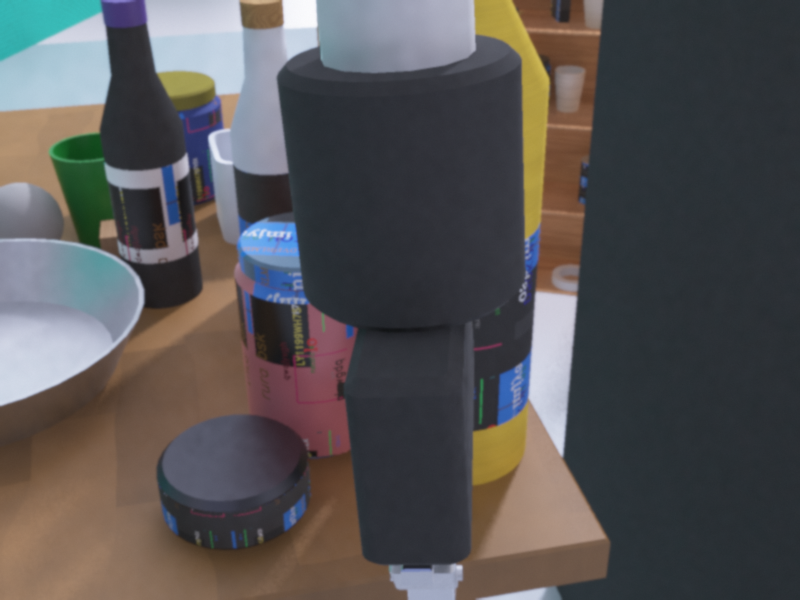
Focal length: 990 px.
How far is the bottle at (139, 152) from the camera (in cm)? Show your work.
True span ≈ 5.8 cm
Endpoints: (104, 158), (185, 146)
Span in the image = √((185 − 104)² + (158 − 146)²) = 82 px
Depth = focal length × true span / span in the image = 990 × 5.8 / 82 = 70.0 cm
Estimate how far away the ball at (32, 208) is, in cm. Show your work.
True span ≈ 4.5 cm
Endpoints: (32, 185), (32, 238)
Span in the image = 238 − 185 = 53 px
Depth = focal length × true span / span in the image = 990 × 4.5 / 53 = 84.1 cm
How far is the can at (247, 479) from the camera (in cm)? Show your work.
True span ≈ 8.2 cm
Endpoints: (159, 494), (308, 469)
Span in the image = √((308 − 159)² + (494 − 469)²) = 151 px
Depth = focal length × true span / span in the image = 990 × 8.2 / 151 = 53.8 cm
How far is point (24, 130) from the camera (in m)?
1.12
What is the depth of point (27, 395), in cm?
59.5
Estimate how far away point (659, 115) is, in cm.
116.5
